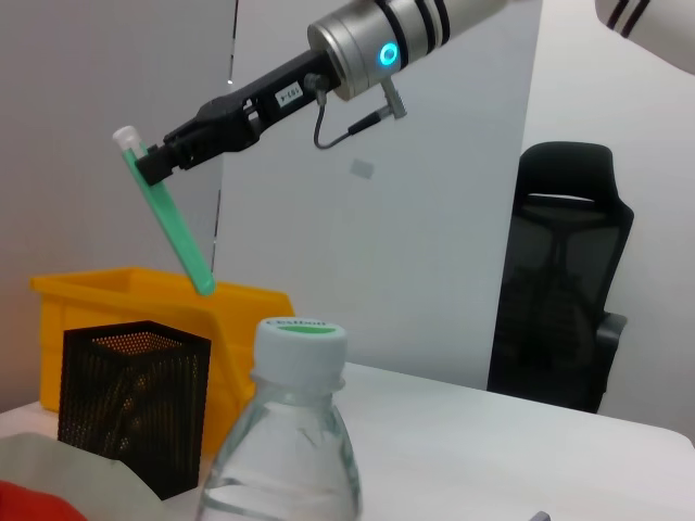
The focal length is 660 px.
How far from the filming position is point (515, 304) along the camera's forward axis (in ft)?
7.271

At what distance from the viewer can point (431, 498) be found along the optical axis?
50.7 centimetres

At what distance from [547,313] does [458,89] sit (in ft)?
4.829

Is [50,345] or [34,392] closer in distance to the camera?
[50,345]

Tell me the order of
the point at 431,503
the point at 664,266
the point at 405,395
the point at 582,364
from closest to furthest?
the point at 431,503, the point at 405,395, the point at 582,364, the point at 664,266

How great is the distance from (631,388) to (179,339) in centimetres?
227.1

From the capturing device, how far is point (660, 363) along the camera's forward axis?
2.364m

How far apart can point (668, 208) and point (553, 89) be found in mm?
570

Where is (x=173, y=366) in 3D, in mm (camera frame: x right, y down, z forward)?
(-111, 69, 442)

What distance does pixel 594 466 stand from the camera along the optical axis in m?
0.611

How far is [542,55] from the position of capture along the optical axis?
2.328 meters

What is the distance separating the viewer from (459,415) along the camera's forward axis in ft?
2.335

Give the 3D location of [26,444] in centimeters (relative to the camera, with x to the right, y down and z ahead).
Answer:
(-18.2, 10.6, 38.8)

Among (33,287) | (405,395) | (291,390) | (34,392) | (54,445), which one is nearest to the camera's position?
(291,390)

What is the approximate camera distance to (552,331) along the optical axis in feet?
7.037

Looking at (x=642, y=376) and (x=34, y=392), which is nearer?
(x=34, y=392)

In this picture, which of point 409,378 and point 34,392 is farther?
point 409,378

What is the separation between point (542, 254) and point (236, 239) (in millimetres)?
1547

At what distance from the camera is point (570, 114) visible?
7.631 ft

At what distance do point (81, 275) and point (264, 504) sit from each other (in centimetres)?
47.1

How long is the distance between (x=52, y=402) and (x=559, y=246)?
1.906m

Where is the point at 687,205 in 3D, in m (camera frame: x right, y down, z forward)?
(1.185, -0.195, 2.277)

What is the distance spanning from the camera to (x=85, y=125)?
0.671 metres
